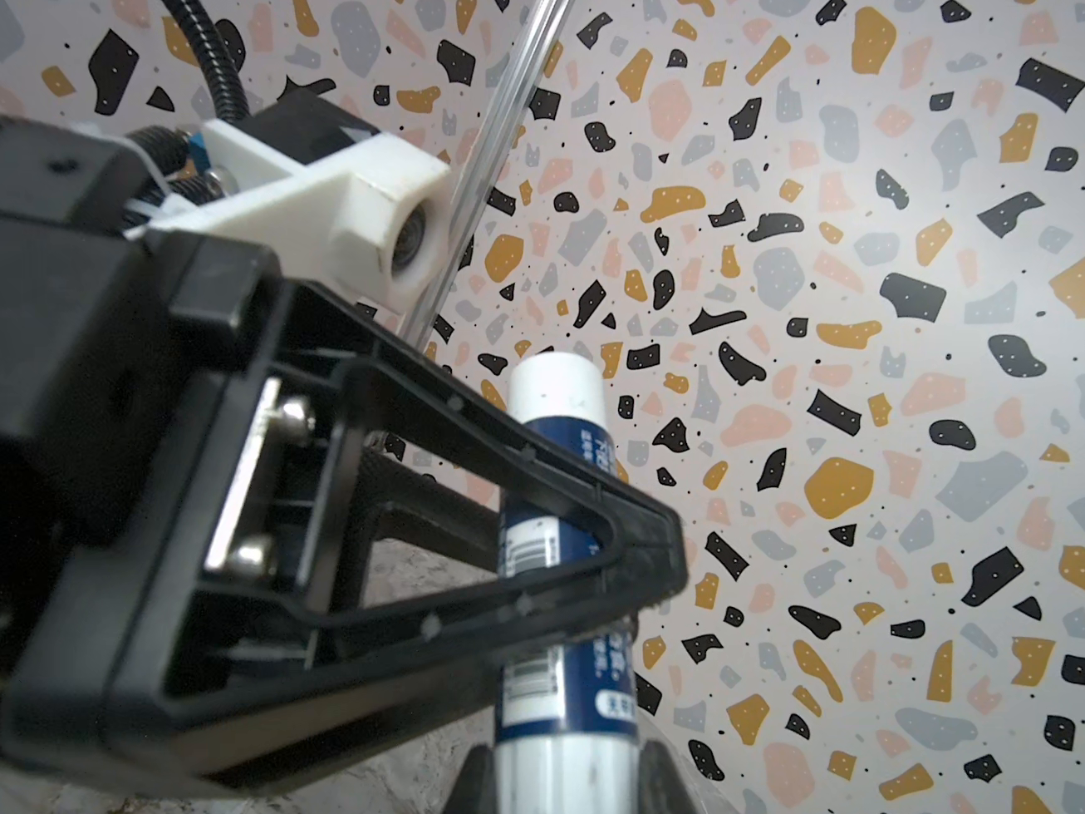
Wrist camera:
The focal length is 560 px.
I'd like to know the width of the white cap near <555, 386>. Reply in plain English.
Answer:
Looks like 0.8 in.
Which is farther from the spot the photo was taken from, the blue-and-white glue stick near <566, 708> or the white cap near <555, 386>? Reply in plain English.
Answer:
The white cap is deeper.
